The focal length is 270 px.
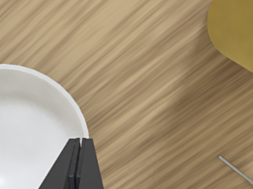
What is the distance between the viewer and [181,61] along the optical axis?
0.646 feet

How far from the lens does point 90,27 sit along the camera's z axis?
0.19 metres

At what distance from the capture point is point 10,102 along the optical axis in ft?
0.63

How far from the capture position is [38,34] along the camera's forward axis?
0.18 metres

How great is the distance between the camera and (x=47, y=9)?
0.596ft

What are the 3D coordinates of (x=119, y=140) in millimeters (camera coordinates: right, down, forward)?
(-6, 36, 209)

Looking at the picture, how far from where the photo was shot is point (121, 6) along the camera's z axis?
0.606ft

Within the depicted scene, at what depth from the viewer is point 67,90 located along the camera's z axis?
7.73 inches

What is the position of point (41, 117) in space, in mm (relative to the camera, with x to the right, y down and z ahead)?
(-63, 17, 196)

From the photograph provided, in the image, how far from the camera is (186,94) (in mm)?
203
